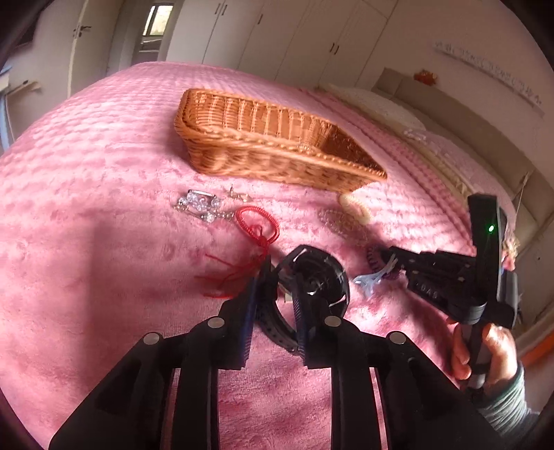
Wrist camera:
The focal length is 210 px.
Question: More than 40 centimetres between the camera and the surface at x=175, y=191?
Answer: no

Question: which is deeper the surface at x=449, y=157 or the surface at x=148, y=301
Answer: the surface at x=449, y=157

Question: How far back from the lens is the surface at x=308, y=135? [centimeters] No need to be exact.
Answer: 38 centimetres

